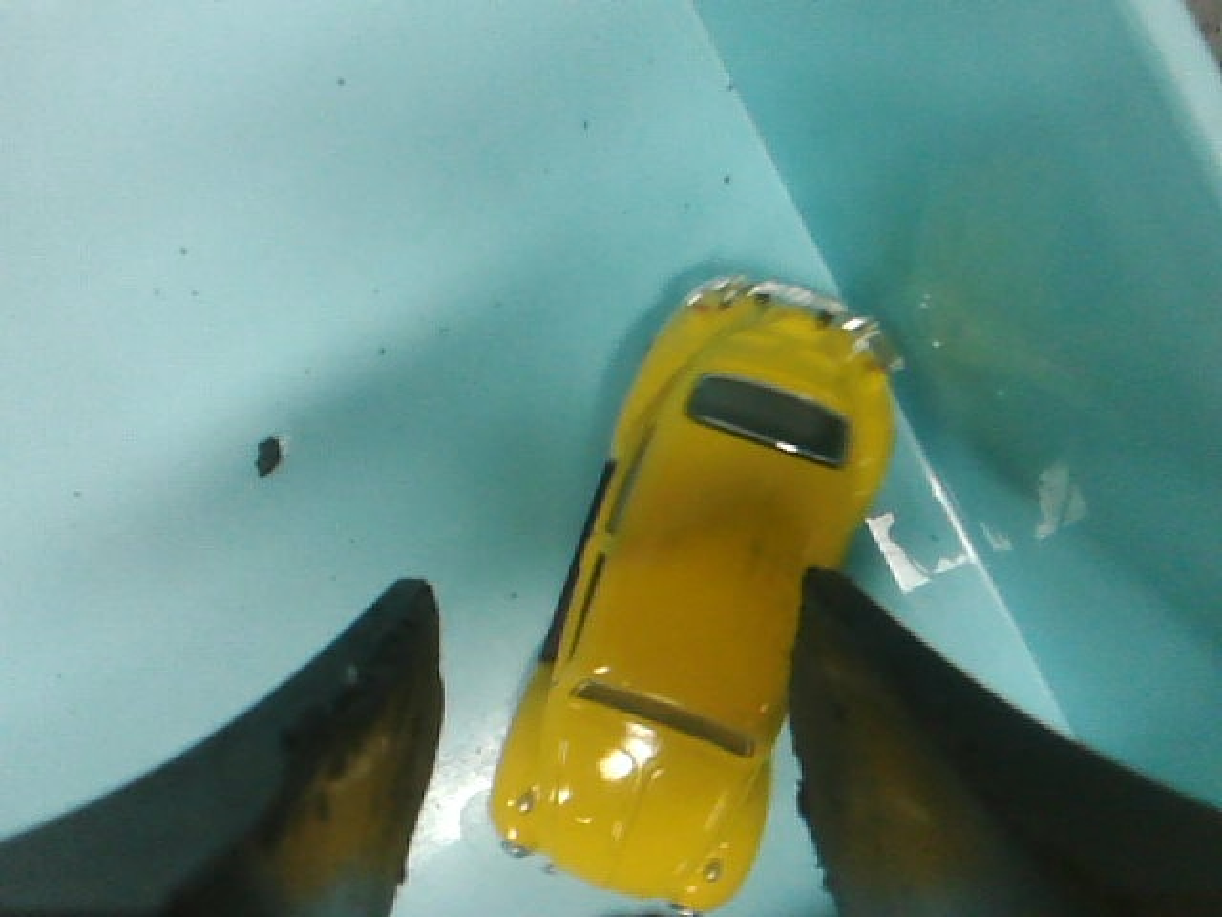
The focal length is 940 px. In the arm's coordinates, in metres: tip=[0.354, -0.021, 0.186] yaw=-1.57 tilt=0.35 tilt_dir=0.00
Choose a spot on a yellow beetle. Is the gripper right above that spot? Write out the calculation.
Yellow beetle: pixel (739, 482)
Where the gripper would land: (605, 640)
Offset right in the image ≈ 0.020 m
Offset up in the image ≈ 0.024 m
Image right, in the arm's axes = (cos(yaw), sin(yaw)) = (cos(-1.57), sin(-1.57)) = (0.001, -1.000)
Image up, in the arm's axes = (-sin(yaw), cos(yaw)) = (1.000, 0.001)
Move = offset right * image right + offset up * image up = 0.020 * (0.001, -1.000) + 0.024 * (1.000, 0.001) = (0.024, -0.020) m
Goal = tip + move = (0.354, -0.021) + (0.024, -0.020) = (0.378, -0.041) m
Length of the move = sqrt(0.024^2 + (-0.020)^2) = 0.031 m
Lined up (within 0.02 m)? 0.031 >= 0.02, so no
